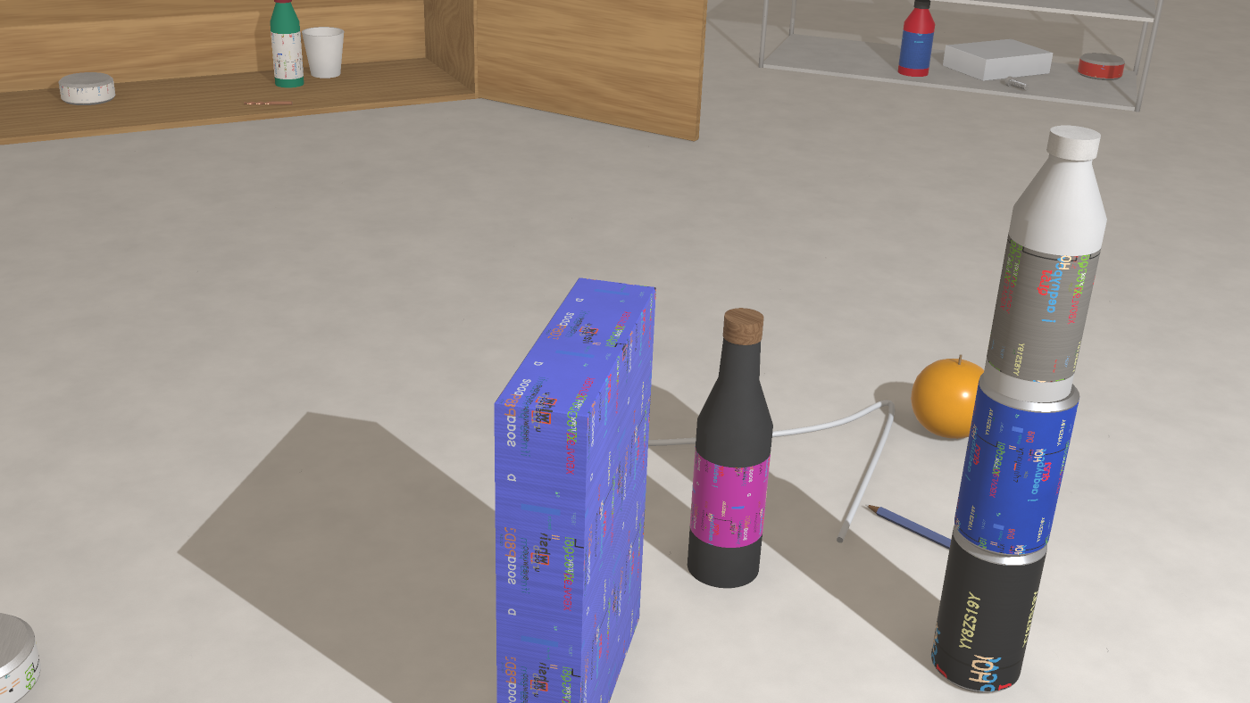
Give me the depth of the can near (x=985, y=616).
[A] 147.1 cm
[B] 93.9 cm
[C] 230.5 cm
[D] 59.9 cm
B
Estimate depth: the pencil near (x=911, y=525).
[A] 115.5 cm
[B] 72.2 cm
A
Tell me which of pixel (x=849, y=509) and the bottle near (x=731, y=462) sits nearer to the lens.
[A] pixel (x=849, y=509)
[B] the bottle near (x=731, y=462)
B
Pixel (x=7, y=553) is how far from the camera?
[A] 108.3 cm
[B] 157.3 cm
A
For pixel (x=38, y=401) and pixel (x=724, y=276), whose distance to the camera is larger?
[A] pixel (x=38, y=401)
[B] pixel (x=724, y=276)
B
Tell me if pixel (x=644, y=607) is farther away than pixel (x=1081, y=161).
[A] Yes
[B] No
A
What's the camera's distance to pixel (x=1154, y=28)?
[A] 368.0 cm
[B] 913.2 cm
[C] 233.6 cm
[D] 579.7 cm
C
